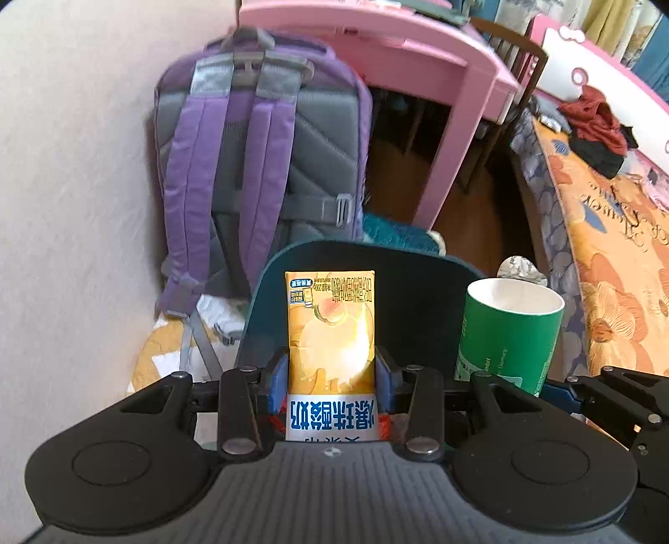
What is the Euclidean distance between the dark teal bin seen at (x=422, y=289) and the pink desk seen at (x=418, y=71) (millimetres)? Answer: 420 millimetres
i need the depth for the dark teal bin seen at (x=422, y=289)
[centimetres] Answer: 31.8 centimetres
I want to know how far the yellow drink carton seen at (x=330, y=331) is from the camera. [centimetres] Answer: 12.8 centimetres
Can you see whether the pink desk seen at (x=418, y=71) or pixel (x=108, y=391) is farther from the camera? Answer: the pink desk seen at (x=418, y=71)
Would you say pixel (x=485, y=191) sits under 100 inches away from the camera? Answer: yes
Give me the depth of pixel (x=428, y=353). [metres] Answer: 0.368 metres
